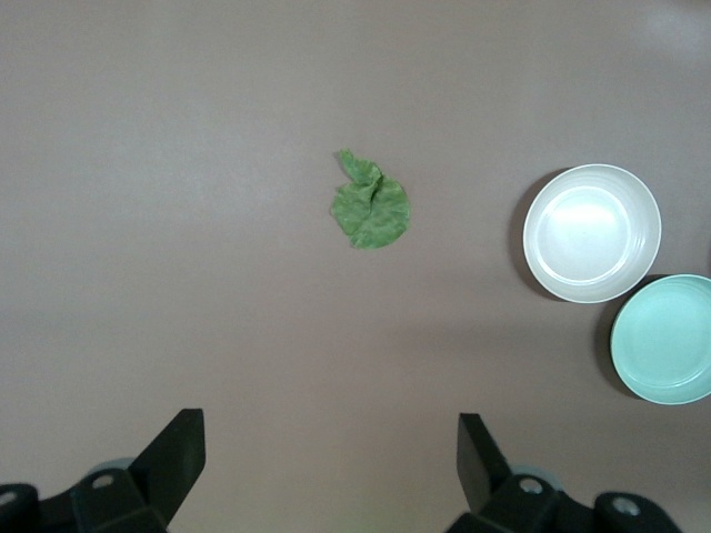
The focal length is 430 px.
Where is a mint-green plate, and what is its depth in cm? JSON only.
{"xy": [660, 341], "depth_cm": 64.8}
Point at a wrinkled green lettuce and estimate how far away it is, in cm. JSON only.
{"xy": [371, 205], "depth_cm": 61.7}
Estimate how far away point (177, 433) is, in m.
0.129
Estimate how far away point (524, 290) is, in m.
0.642
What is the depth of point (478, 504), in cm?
11.7
